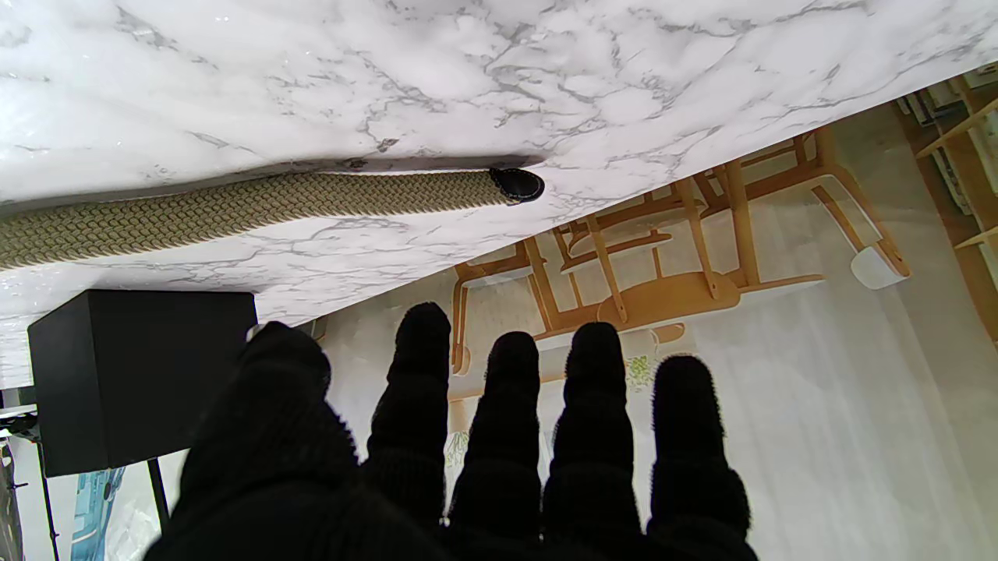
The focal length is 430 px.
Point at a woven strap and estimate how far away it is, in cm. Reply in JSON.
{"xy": [81, 231], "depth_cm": 21.2}
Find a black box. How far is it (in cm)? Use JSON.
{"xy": [136, 349], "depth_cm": 36.5}
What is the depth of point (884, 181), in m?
0.50
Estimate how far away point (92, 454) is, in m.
0.34
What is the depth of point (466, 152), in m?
0.26
